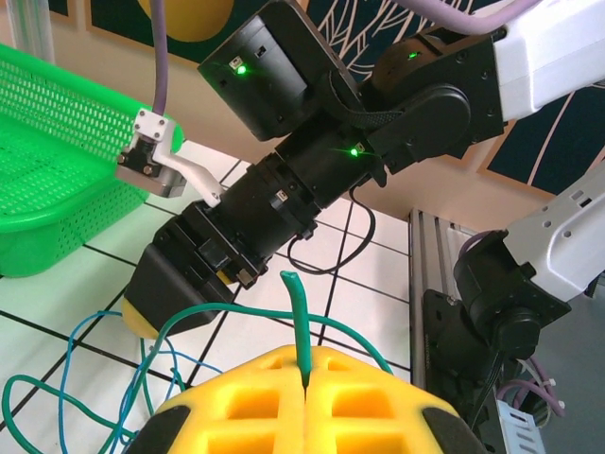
Between the surface at (163, 292) and the surface at (413, 340), the more distant from the lens is the surface at (413, 340).
Between the surface at (109, 399) and the surface at (210, 50), the more distant from the lens is the surface at (210, 50).
Between the surface at (311, 303) and the surface at (534, 124), the more distant from the lens is the surface at (534, 124).
In this image, the depth of the surface at (428, 168) is roughly 62.3 cm.
In the real scene, the surface at (413, 340) and the surface at (311, 303) are separated by 12.2 cm, point to point.
